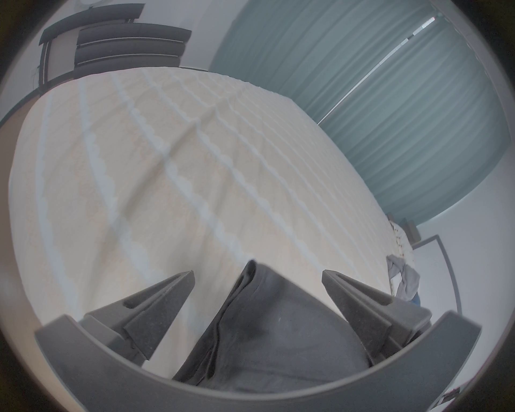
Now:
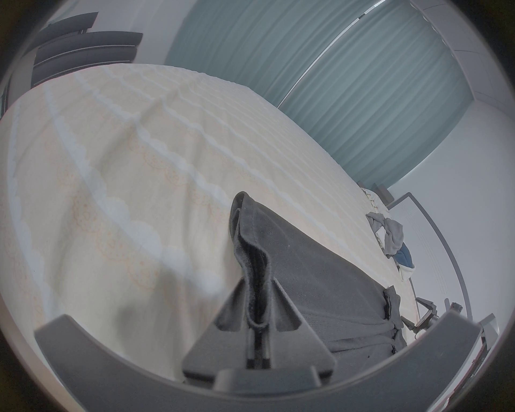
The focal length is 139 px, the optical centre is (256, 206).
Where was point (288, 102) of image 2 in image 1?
[330, 119]
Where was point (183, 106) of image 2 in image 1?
[217, 131]
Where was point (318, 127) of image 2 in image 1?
[357, 149]
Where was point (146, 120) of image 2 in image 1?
[176, 150]
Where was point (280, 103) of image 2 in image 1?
[321, 119]
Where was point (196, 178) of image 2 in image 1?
[215, 227]
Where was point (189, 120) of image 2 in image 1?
[220, 151]
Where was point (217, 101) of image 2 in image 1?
[254, 122]
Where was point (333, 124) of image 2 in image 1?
[373, 149]
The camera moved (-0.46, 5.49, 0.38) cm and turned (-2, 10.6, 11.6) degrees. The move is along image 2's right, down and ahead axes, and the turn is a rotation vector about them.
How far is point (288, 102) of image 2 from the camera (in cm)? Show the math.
Match in image 1: (330, 119)
Lens distortion: too large to triangulate
Estimated depth ≈ 118.3 cm
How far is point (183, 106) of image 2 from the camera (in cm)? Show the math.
Match in image 1: (217, 131)
Lens distortion: too large to triangulate
Estimated depth ≈ 19.1 cm
